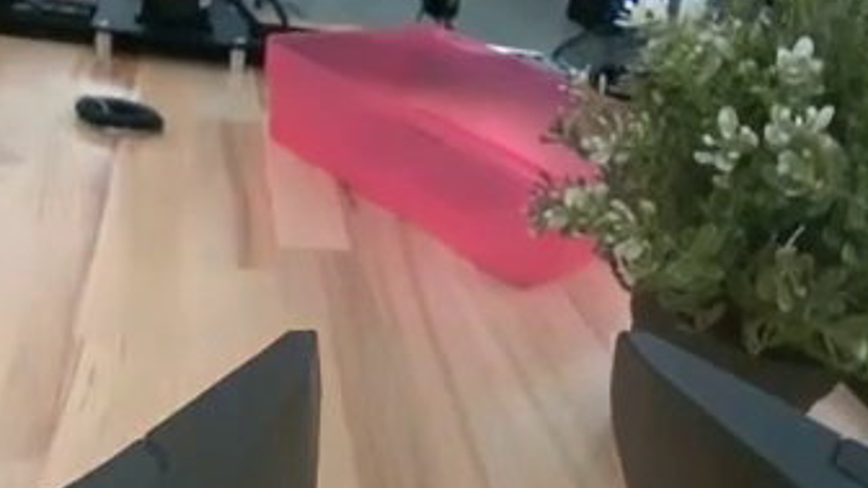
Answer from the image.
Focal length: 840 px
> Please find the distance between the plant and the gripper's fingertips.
17.1 centimeters
